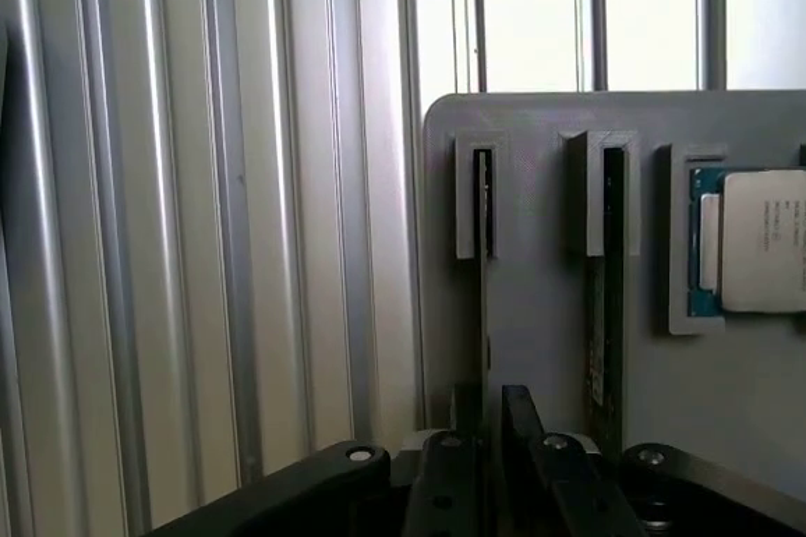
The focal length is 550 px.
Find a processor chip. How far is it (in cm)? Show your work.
Position in the image: (785, 218)
Opposite edges: (784, 170), (784, 311)
Size in the image = 311 - 170 = 141 px
True size ≈ 4.2 cm
Distance from the camera = focal length * true size / size in the image = 550 * 4.2 / 141 = 16.4 cm
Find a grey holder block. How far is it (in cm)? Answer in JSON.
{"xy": [686, 158], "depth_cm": 16.3}
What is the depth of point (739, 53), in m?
0.179
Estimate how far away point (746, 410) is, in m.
0.179
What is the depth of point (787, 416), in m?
0.180
